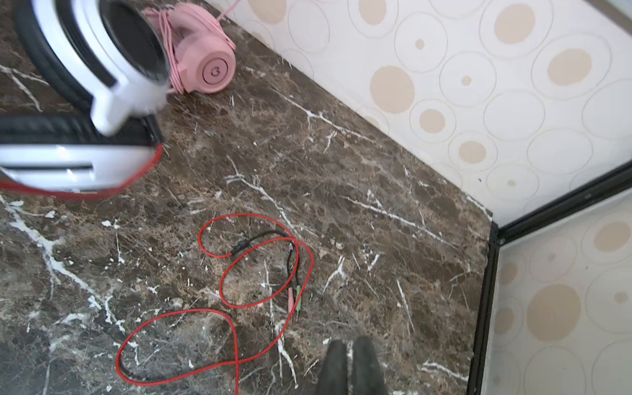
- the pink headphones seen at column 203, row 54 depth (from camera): 51 cm
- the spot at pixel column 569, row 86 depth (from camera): 43 cm
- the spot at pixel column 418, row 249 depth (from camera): 56 cm
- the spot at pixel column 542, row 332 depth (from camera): 47 cm
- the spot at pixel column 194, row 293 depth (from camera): 43 cm
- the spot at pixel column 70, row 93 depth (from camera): 22 cm
